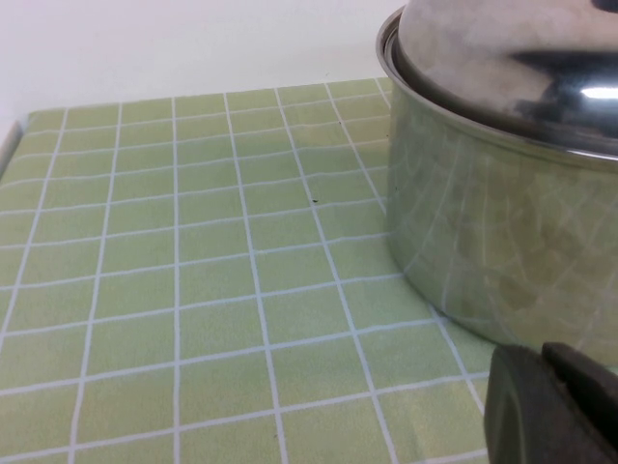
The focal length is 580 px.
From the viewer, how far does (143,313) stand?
0.339 m

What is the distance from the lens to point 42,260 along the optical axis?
37.8 cm

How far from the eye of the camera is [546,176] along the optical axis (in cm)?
24.0

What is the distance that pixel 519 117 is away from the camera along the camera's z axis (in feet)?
0.778

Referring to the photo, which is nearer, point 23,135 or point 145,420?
point 145,420

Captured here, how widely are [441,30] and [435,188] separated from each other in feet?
0.242

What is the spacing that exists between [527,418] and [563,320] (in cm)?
21.9

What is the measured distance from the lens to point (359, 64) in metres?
0.559

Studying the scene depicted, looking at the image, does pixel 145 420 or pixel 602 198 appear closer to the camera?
pixel 602 198

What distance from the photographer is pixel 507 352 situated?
10.6cm

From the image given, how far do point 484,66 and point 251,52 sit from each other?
328mm

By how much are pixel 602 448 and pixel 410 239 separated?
0.257 m

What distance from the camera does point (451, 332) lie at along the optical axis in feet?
1.061

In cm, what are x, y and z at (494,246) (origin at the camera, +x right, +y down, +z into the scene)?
(9.0, 0.3, 27.8)

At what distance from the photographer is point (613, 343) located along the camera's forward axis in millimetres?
289

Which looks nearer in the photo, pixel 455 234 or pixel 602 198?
pixel 602 198

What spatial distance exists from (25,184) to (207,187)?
13.9 centimetres

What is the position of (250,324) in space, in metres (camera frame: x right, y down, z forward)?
(-0.031, 0.048, 0.331)

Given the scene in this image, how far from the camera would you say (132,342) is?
32.3 cm

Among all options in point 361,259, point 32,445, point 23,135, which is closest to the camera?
point 32,445

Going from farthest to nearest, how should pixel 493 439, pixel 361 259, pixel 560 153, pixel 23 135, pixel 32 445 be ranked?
pixel 23 135
pixel 361 259
pixel 32 445
pixel 560 153
pixel 493 439

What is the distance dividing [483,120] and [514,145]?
18mm

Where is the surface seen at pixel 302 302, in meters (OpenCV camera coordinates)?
(-0.001, 0.037, 0.343)
